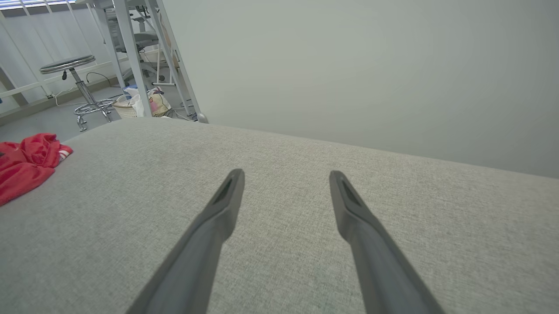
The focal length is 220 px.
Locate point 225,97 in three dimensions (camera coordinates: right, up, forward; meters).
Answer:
(-0.167, 0.184, 0.665)

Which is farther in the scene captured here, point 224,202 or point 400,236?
point 400,236

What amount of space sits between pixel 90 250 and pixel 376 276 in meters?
0.237

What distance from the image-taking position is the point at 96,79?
2.487 meters

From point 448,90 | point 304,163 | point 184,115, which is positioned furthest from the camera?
point 184,115

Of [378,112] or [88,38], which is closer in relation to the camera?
[378,112]

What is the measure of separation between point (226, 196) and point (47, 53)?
3.348 metres

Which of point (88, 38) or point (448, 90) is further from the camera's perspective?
point (88, 38)

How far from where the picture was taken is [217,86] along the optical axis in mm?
657

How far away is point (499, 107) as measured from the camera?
34.4 centimetres

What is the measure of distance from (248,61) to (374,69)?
1.006ft

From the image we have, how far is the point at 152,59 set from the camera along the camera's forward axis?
8.479 ft

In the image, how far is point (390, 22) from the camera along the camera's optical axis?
1.170 ft

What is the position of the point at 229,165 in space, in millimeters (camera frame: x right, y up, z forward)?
(-63, -12, 268)

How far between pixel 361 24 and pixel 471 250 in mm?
383

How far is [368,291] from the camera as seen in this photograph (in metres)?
0.063

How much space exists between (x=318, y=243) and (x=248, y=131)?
0.254 meters

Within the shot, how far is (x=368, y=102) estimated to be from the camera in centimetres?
45.0

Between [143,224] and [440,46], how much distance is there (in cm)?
48.5

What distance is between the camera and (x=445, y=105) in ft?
1.257

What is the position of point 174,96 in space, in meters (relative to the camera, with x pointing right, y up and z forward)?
(-0.914, 0.520, 1.860)

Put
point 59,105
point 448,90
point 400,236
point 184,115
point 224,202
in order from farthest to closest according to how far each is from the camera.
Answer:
point 59,105 > point 184,115 > point 448,90 > point 400,236 > point 224,202

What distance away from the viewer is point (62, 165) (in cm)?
33.0
